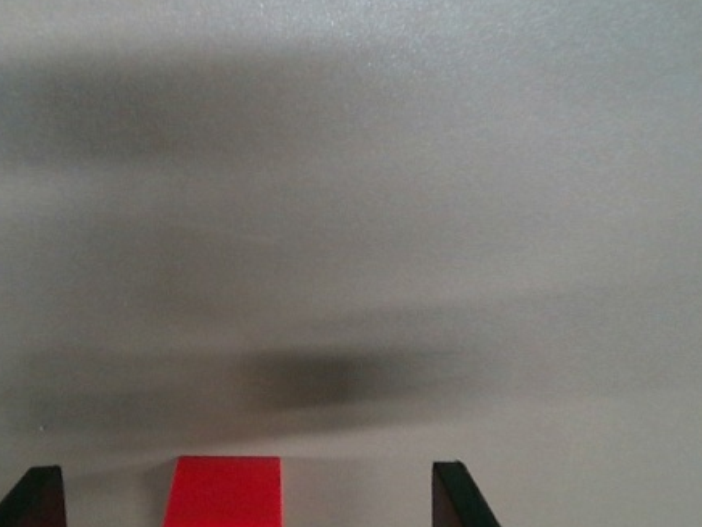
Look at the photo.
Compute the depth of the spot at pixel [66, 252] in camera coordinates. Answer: 17.9 cm
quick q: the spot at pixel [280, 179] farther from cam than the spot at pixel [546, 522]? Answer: nope
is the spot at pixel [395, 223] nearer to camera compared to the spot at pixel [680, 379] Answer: yep
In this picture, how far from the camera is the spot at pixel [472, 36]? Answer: 17.3 cm
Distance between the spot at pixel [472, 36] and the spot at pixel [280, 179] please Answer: 6.6 cm
